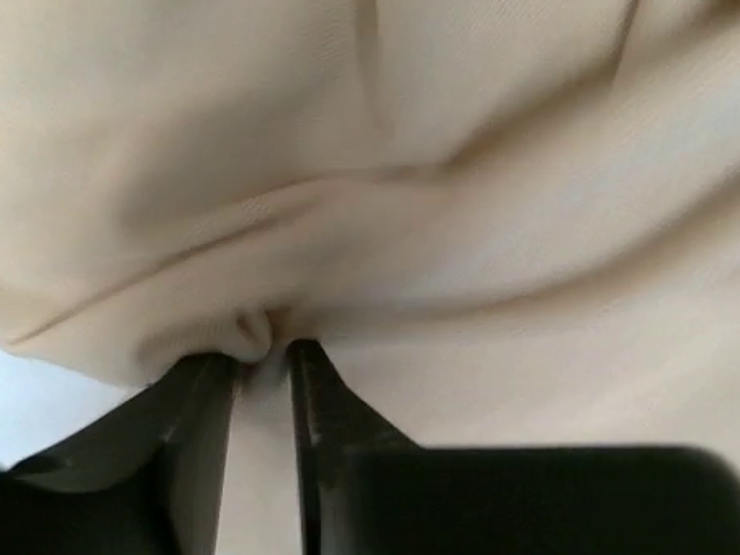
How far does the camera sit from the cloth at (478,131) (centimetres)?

11.9 cm

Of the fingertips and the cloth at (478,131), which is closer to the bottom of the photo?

the fingertips

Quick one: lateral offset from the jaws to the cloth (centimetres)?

right 4.2 cm

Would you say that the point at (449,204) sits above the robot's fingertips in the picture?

yes

